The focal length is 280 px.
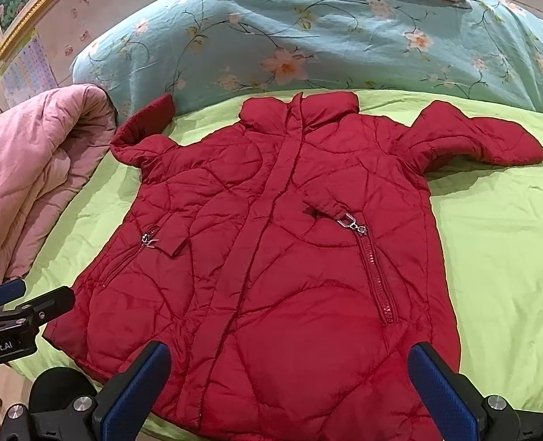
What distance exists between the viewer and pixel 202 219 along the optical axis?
1.384 feet

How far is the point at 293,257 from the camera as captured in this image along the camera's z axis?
32.0cm

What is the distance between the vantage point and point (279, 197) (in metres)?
0.425

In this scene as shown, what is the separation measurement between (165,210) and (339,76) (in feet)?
1.627

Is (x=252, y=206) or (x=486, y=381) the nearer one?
(x=486, y=381)

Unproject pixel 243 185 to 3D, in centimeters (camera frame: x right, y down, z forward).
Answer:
(-4.7, -5.9, 47.0)

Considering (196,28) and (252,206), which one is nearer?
(252,206)

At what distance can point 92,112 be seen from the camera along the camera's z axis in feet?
2.342

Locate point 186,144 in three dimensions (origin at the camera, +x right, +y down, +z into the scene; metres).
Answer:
(-0.211, -0.194, 0.669)

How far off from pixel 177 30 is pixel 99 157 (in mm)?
456

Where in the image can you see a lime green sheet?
(535, 258)

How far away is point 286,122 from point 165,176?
273 millimetres

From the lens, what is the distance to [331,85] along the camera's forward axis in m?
0.637

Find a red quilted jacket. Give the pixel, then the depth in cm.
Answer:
[283, 277], 30.4 cm

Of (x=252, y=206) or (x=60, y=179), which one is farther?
(x=60, y=179)

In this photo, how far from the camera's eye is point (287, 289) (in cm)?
29.0

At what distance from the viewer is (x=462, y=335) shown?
0.702ft

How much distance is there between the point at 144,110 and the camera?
2.040ft

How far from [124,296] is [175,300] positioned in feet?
0.262
